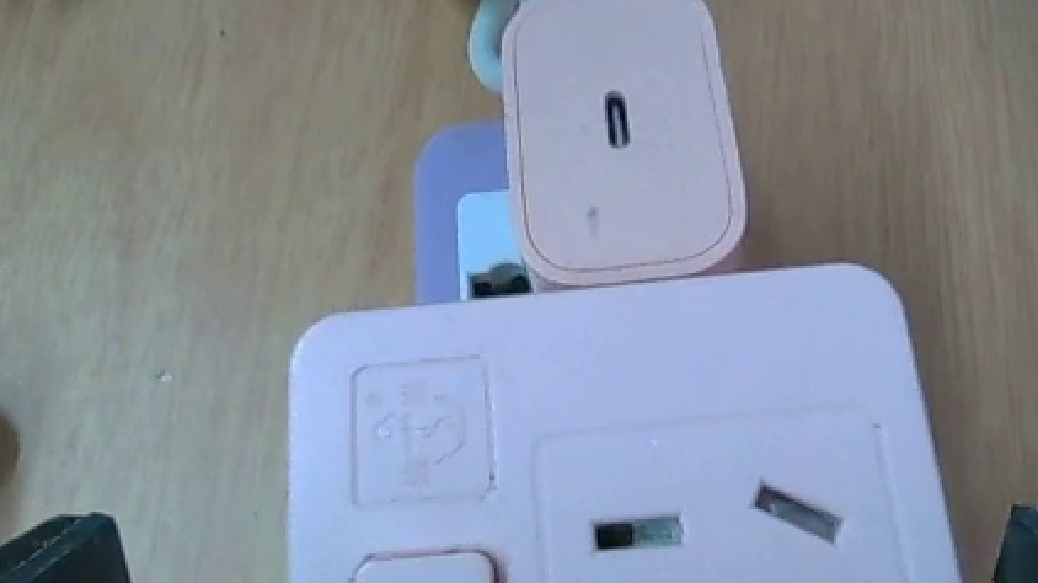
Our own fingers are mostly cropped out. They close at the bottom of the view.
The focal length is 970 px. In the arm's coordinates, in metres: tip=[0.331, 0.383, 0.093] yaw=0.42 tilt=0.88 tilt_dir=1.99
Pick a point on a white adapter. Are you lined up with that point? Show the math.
White adapter: at (625, 564)
Where the gripper would land if lowered straight down: (557, 569)
Error right in the picture ~ 0.006 m
Error up in the picture ~ -0.002 m
Picture right, in the arm's axes = (cos(yaw), sin(yaw)) = (cos(0.42), sin(0.42)) = (0.913, 0.408)
Picture up, in the arm's axes = (-sin(yaw), cos(yaw)) = (-0.408, 0.913)
Move = error right * picture right + error up * picture up = 0.006 * (0.913, 0.408) + (-0.002) * (-0.408, 0.913) = (0.006, 0.001) m
Target = tip + move = (0.331, 0.383) + (0.006, 0.001) = (0.337, 0.384) m
Distance to move = sqrt(0.006**2 + 0.001**2) = 0.006 m
Lined up (within 0.02 m)? 0.006 < 0.02, so yes
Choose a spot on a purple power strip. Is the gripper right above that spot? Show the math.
Purple power strip: at (463, 158)
Where the gripper would land if lowered straight down: (557, 569)
Error right in the picture ~ -0.017 m
Error up in the picture ~ 0.071 m
Picture right, in the arm's axes = (cos(yaw), sin(yaw)) = (cos(0.42), sin(0.42)) = (0.913, 0.408)
Picture up, in the arm's axes = (-sin(yaw), cos(yaw)) = (-0.408, 0.913)
Move = error right * picture right + error up * picture up = -0.017 * (0.913, 0.408) + 0.071 * (-0.408, 0.913) = (-0.044, 0.058) m
Target = tip + move = (0.331, 0.383) + (-0.044, 0.058) = (0.287, 0.441) m
Distance to move = sqrt((-0.044)**2 + 0.058**2) = 0.073 m
Lined up (within 0.02 m)? 0.073 >= 0.02, so no
